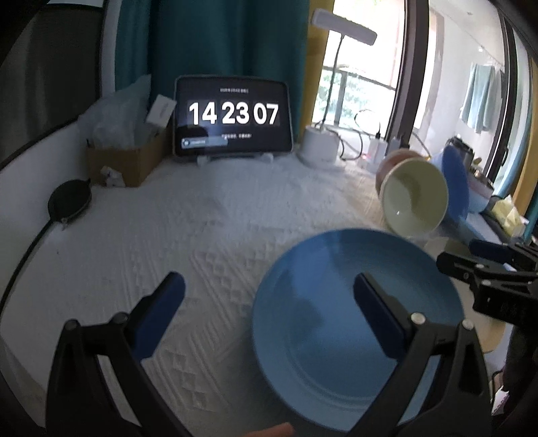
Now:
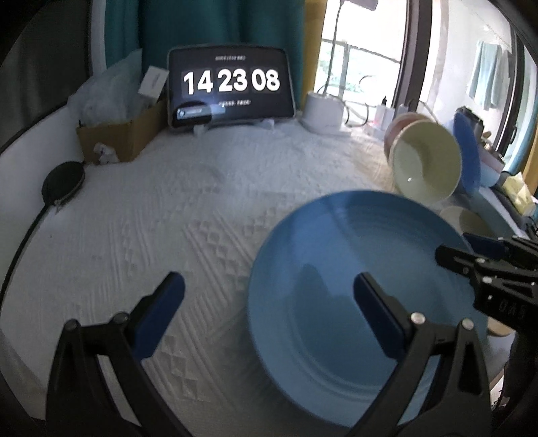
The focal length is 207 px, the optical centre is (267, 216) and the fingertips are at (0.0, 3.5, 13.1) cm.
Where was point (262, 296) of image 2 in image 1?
[264, 319]
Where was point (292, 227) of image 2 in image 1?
[292, 259]
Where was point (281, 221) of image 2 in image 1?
[281, 255]
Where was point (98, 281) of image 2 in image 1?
[108, 303]
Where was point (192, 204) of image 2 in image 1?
[198, 236]
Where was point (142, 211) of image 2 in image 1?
[150, 239]
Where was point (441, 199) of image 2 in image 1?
[428, 231]
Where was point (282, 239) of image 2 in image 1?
[283, 270]
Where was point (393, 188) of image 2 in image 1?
[383, 222]
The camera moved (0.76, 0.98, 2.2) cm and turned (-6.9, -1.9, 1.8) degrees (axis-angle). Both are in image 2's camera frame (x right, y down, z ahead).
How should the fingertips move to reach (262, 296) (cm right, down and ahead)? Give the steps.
In image 1: (264, 319)
Lens distortion: small
Corrected for the turn = (264, 319) rotated by (6.9, 1.9, -1.8) degrees = (274, 289)
Shift in x = 274 - 262 = 12 px
Pixels from centre = 274 - 267 = 7 px
Depth = (focal length × move right - pixels from centre × move ahead) / shift = (207 × 0.76 - 7 × 2.2) / 12 = (157.32 - 15.4) / 12 = 141.92 / 12 = 11.8 cm
Right of the camera ≈ -0.3 cm
Down from the camera ≈ 4.8 cm
From the fingertips = (right, down, depth) - fingertips = (-0.3, 4.8, 11.8) - (0.0, 3.5, 13.1) = (-0.3, 1.3, -1.3) cm
Between the fingers? yes
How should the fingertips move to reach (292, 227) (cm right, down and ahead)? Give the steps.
In image 1: (292, 259)
Lens distortion: small
Corrected for the turn = (292, 259) rotated by (6.9, 1.9, -1.8) degrees = (299, 233)
Shift in x = 299 - 292 = 7 px, too small to triangulate
Depth by eye ≈ 16.1 cm
Right of the camera = (x - centre x) × depth / focal length = (292 - 267) × 16.1 / 207 = 1.9 cm
Down from the camera = (y - centre y) × depth / focal length = (227 - 216) × 16.1 / 207 = 0.9 cm
From the fingertips = (right, down, depth) - fingertips = (1.9, 0.9, 16.1) - (0.0, 3.5, 13.1) = (1.9, -2.6, 3.0) cm
Between the fingers? no
